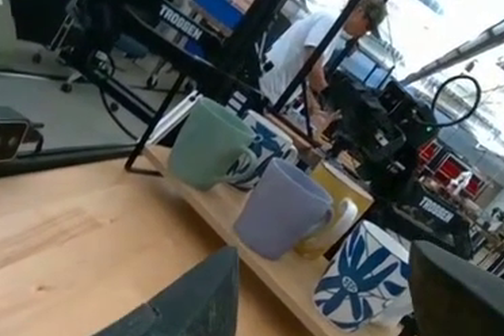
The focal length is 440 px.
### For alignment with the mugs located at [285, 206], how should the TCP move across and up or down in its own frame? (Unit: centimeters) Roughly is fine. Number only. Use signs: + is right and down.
1, 13

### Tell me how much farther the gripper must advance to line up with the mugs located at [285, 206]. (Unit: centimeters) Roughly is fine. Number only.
36

